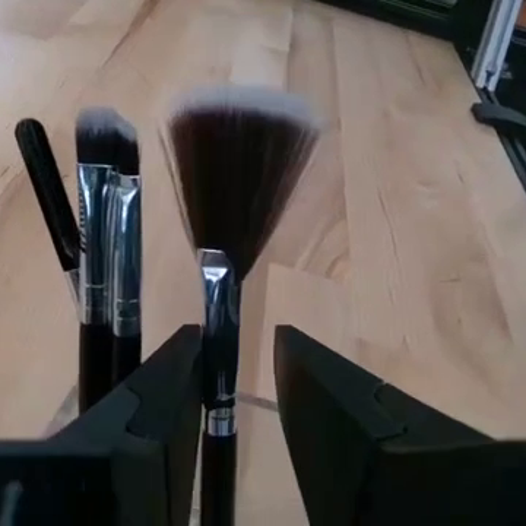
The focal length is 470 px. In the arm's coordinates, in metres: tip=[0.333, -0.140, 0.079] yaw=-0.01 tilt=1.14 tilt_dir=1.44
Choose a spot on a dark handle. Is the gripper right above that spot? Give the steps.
Dark handle: at (219, 455)
Going straight down, the gripper lands at: (168, 478)
Offset right in the image ≈ -0.004 m
Offset up in the image ≈ -0.023 m, after correcting for the viewing angle (in raw pixels, the point is above the landing spot)
Image right, in the arm's axes = (cos(yaw), sin(yaw)) = (cos(-0.01), sin(-0.01)) = (1.000, -0.010)
Image up, in the arm's axes = (-sin(yaw), cos(yaw)) = (0.010, 1.000)
Move = offset right × image right + offset up × image up = -0.004 × (1.000, -0.010) + (-0.023) × (0.010, 1.000) = (-0.004, -0.023) m
New position = tip + move = (0.333, -0.140) + (-0.004, -0.023) = (0.329, -0.163) m
Distance to move = √((-0.004)² + (-0.023)²) = 0.023 m
Lined up (within 0.02 m)? 0.023 ≥ 0.02, so no
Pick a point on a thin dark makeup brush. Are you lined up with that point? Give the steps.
Thin dark makeup brush: at (123, 214)
Going straight down, the gripper lands at: (168, 478)
Offset right in the image ≈ -0.031 m
Offset up in the image ≈ 0.010 m
Image right, in the arm's axes = (cos(yaw), sin(yaw)) = (cos(-0.01), sin(-0.01)) = (1.000, -0.010)
Image up, in the arm's axes = (-sin(yaw), cos(yaw)) = (0.010, 1.000)
Move = offset right × image right + offset up × image up = -0.031 × (1.000, -0.010) + 0.010 × (0.010, 1.000) = (-0.031, 0.010) m
New position = tip + move = (0.333, -0.140) + (-0.031, 0.010) = (0.302, -0.130) m
Distance to move = √((-0.031)² + 0.010²) = 0.033 m
Lined up (within 0.02 m)? 0.033 ≥ 0.02, so no
